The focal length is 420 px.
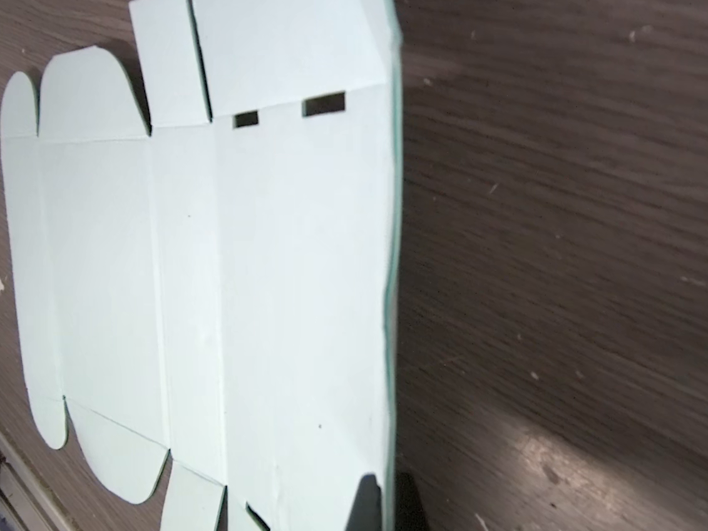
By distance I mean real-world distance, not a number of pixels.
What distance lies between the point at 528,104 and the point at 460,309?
0.190 feet

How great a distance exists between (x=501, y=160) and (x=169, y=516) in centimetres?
21.7

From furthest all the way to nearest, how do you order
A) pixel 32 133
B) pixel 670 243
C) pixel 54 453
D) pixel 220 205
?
pixel 54 453 → pixel 32 133 → pixel 220 205 → pixel 670 243

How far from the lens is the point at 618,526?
0.357 ft

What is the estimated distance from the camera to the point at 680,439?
0.099 meters

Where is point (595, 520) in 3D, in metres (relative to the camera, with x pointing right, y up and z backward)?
(0.067, -0.065, -0.112)

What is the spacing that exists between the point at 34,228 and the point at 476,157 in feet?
0.809

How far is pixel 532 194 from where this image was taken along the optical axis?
4.38 inches

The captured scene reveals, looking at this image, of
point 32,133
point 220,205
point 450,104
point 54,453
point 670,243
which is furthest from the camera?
point 54,453

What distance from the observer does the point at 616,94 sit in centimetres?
9.8

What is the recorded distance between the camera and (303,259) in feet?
0.412

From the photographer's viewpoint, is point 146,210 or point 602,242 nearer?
point 602,242

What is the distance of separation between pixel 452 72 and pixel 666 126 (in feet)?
0.186

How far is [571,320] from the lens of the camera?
0.110 metres

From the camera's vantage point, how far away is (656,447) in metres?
0.102

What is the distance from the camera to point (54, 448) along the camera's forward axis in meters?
0.282

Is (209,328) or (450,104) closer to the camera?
(450,104)

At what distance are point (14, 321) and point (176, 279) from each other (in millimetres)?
194

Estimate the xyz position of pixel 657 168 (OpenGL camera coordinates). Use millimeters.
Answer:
(73, 22, -95)

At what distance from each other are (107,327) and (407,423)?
157 mm

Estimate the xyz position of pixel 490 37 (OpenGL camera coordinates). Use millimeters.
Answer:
(38, 59, -112)

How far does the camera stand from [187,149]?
0.162m

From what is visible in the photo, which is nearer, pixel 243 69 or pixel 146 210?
pixel 243 69
